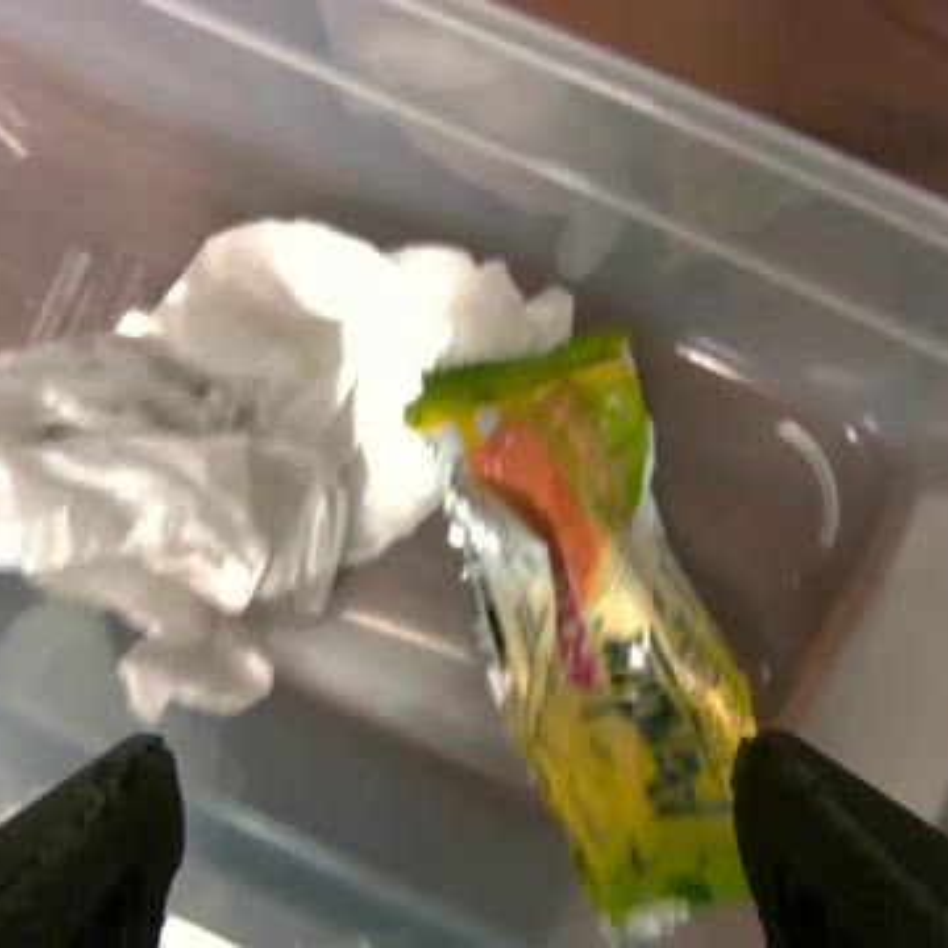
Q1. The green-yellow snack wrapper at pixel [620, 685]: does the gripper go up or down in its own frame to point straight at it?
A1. down

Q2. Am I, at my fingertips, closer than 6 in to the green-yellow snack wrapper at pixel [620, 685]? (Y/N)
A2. Y

